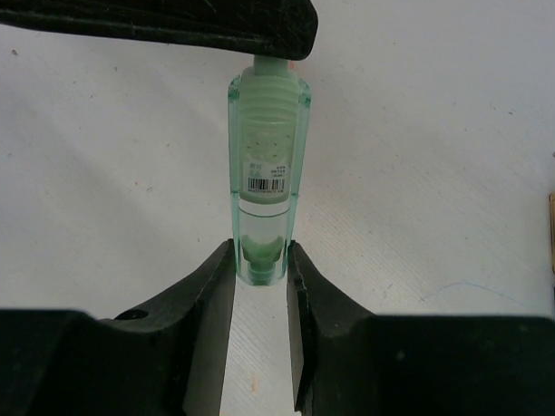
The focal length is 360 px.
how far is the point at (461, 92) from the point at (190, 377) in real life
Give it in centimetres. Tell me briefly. The straight-line distance between the point at (190, 377) and the point at (461, 92) is 35.4 centimetres.
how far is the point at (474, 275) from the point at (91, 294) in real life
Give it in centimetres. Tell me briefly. The straight-line distance between the point at (91, 294) and the point at (474, 275) is 34.7 centimetres.
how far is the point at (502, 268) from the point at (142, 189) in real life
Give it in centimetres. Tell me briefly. The straight-line distance between the point at (142, 189) and the point at (502, 268) is 33.5 centimetres.
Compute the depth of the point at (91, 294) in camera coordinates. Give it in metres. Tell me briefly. The distance between the lens and the point at (91, 294) is 0.322 metres.
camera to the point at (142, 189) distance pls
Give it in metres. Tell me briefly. Seen from the camera, the point at (142, 189) lies at a depth of 0.331 metres.
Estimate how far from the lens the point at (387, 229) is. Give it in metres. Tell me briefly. From the viewpoint of this photo, the point at (387, 229) is 0.321 metres away.
